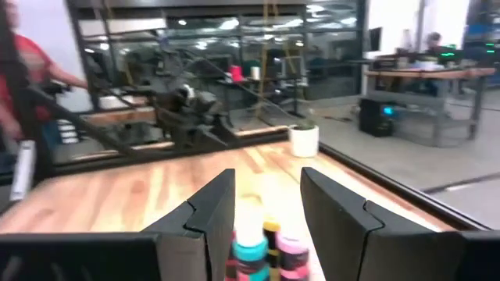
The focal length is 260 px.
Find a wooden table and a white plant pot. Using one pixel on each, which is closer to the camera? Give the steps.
Wooden table: pixel (117, 194), depth ~ 55.2 cm
White plant pot: pixel (304, 140), depth ~ 67.3 cm
Compare the depths: 55.2 < 67.3
Closer to the camera: wooden table
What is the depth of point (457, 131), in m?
3.318
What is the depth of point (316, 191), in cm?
8.7
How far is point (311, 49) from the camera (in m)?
5.032
